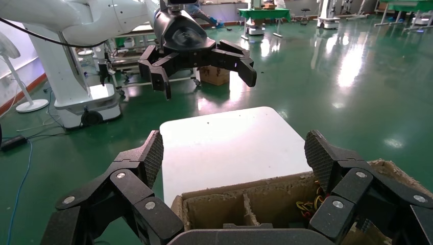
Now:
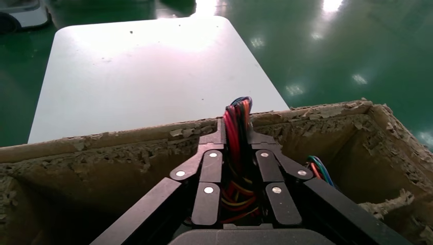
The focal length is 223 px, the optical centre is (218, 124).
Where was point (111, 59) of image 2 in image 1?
[200, 143]
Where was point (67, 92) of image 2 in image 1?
[178, 166]
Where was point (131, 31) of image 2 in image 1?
[208, 122]
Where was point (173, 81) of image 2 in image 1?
[246, 155]
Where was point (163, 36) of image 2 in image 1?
[230, 124]
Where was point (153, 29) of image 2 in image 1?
[223, 120]
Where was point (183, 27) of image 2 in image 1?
[242, 117]
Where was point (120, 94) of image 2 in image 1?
[213, 166]
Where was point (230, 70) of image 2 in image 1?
[283, 144]
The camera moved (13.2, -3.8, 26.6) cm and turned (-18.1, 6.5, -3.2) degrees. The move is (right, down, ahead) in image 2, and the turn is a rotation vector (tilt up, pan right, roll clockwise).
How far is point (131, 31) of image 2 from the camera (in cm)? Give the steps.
Same point in image 1: (208, 122)
Lens distortion: small
Corrected for the turn = (208, 122) rotated by (18.1, -6.5, 3.2) degrees = (183, 47)
Parallax in x = 183 - 131 = 52 px
Pixels from centre = 183 - 218 = -35 px
Depth = (focal length · move right - pixels from centre · move ahead) / parallax = (223 · 13.2 - (-35) · 26.6) / 52 = (2943.6 - (-931)) / 52 = 3874.6 / 52 = 74.5 cm
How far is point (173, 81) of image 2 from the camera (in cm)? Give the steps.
Same point in image 1: (246, 155)
Lens distortion: small
Corrected for the turn = (246, 155) rotated by (18.1, -6.5, 3.2) degrees = (221, 85)
Parallax in x = 221 - 173 = 48 px
Pixels from centre = 221 - 218 = 3 px
Depth = (focal length · move right - pixels from centre · move ahead) / parallax = (223 · 13.2 - 3 · 26.6) / 48 = (2943.6 - 79.8) / 48 = 2863.8 / 48 = 59.7 cm
